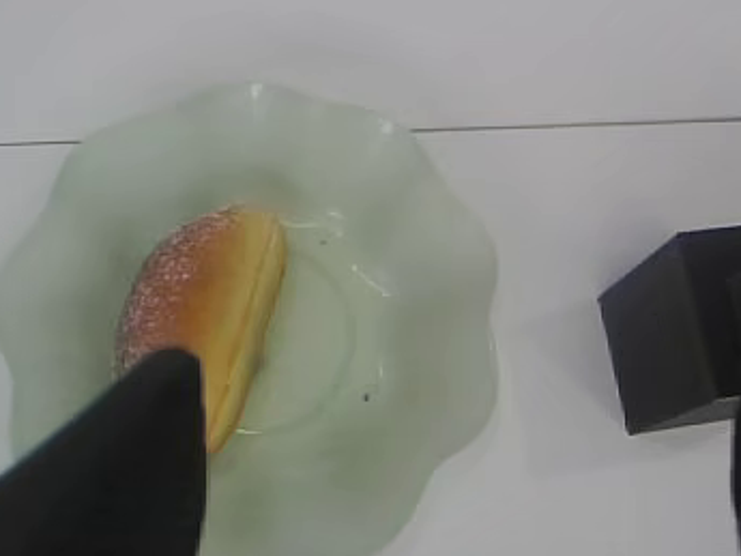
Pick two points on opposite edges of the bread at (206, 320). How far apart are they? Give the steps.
True size ≈ 6.2 cm
Endpoints: (129, 295), (264, 340)
Size in pixels = sqrt((264 - 129)^2 + (340 - 295)^2) = 142 px
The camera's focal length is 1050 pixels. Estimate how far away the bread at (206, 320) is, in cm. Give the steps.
Distance from the camera = focal length * true size / size in pixels = 1050 * 6.2 / 142 = 45.8 cm
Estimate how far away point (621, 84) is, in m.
0.612
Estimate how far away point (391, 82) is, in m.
0.583
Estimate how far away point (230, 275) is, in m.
0.465
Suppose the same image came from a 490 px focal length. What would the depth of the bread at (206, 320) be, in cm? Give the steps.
Distance from the camera = focal length * true size / size in pixels = 490 * 6.2 / 142 = 21.4 cm
